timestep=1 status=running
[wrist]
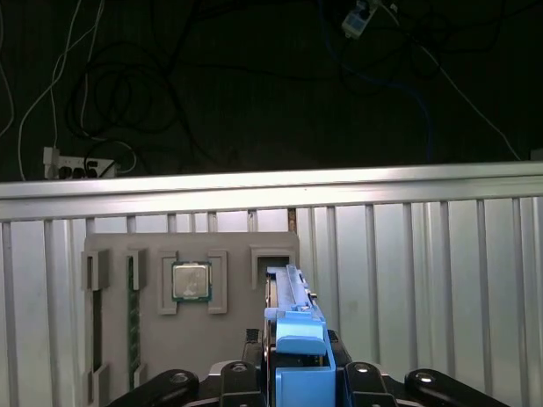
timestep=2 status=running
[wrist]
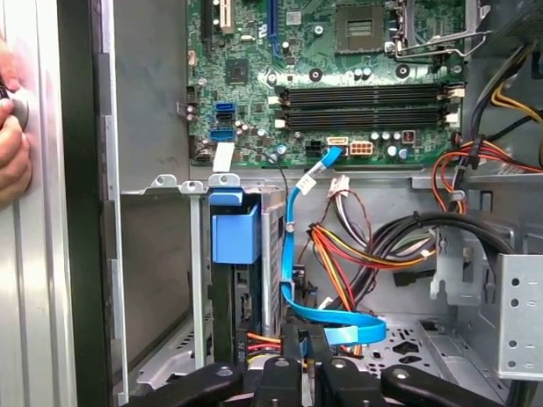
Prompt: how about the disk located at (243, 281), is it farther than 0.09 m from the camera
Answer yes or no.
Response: yes

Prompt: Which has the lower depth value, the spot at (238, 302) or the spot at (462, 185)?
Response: spot at (238, 302)

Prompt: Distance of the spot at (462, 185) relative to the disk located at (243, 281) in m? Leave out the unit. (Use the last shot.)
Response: 0.200

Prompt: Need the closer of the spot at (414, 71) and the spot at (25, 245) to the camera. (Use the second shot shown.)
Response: spot at (414, 71)

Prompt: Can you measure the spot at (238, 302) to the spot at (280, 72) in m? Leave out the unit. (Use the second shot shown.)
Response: 0.214

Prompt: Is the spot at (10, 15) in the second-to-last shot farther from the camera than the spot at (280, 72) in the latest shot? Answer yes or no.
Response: yes

